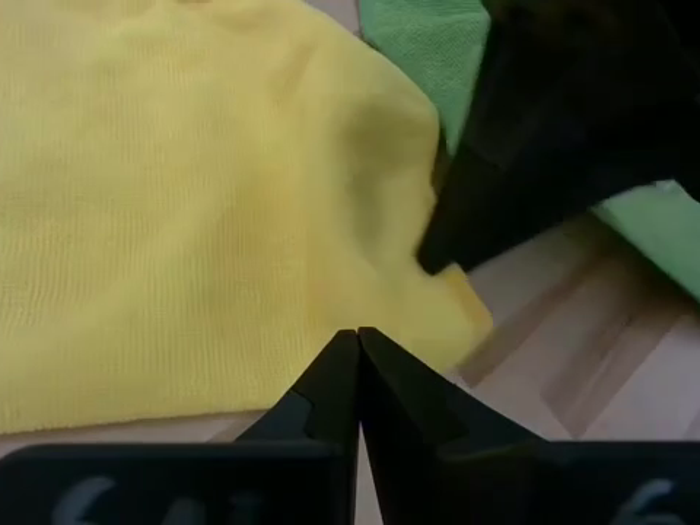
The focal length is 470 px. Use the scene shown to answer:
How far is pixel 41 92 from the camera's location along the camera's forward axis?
0.180m

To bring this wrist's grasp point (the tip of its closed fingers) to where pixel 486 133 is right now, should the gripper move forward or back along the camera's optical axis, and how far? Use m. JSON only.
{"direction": "forward", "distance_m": 0.024}

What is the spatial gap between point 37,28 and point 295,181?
130mm

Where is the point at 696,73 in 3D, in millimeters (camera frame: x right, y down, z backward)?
(72, -39, -104)

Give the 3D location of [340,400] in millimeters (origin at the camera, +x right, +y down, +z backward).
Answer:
(-2, 20, -69)

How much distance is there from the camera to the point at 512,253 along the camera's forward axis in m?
0.236

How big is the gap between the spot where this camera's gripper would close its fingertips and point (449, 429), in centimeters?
5.0

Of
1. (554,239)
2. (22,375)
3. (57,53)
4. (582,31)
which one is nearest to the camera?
(582,31)

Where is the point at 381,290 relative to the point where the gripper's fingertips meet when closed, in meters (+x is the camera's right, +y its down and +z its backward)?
(0.011, -0.009, -0.078)

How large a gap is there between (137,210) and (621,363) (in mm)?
228

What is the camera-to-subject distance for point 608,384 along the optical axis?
0.225 meters

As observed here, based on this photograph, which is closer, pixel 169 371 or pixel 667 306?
pixel 169 371

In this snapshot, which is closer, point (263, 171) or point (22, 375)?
point (22, 375)

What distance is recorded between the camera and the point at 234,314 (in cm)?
17.2

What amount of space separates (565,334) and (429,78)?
0.142 meters

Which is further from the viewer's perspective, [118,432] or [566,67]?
[118,432]

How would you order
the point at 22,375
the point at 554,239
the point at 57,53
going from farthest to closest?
the point at 554,239
the point at 57,53
the point at 22,375

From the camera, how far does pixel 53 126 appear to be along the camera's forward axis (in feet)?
0.578

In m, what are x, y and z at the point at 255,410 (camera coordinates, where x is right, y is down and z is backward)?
(-0.033, 0.052, -0.162)

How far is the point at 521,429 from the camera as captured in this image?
0.211ft

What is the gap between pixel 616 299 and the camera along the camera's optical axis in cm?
24.9

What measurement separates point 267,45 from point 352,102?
2.42 inches

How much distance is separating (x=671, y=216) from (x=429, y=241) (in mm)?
201

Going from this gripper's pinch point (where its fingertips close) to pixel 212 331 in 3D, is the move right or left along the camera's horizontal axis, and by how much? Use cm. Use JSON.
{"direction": "left", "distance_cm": 5.1}

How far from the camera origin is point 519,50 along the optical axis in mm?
131

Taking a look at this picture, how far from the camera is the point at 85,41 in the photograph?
0.197m

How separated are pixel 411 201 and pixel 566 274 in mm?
93
